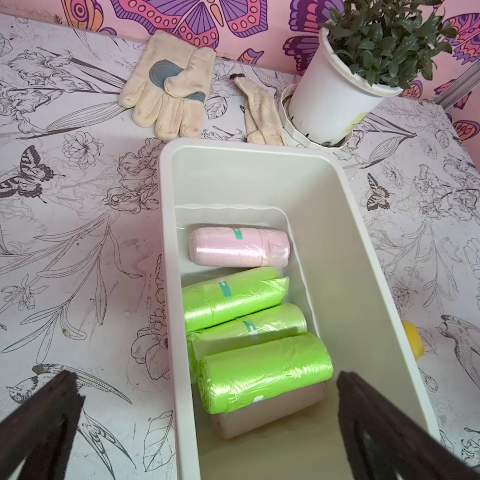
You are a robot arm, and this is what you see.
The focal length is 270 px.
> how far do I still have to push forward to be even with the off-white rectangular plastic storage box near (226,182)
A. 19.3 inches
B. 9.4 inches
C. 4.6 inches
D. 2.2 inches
B.
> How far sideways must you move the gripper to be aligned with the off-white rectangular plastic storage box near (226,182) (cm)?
right 1.9 centimetres
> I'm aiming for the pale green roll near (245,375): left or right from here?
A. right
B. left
A.
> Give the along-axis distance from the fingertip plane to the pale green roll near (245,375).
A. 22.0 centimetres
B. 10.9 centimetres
B.
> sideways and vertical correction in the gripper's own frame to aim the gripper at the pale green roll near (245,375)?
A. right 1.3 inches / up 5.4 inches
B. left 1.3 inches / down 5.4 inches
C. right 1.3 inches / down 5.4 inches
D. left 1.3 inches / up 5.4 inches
C.
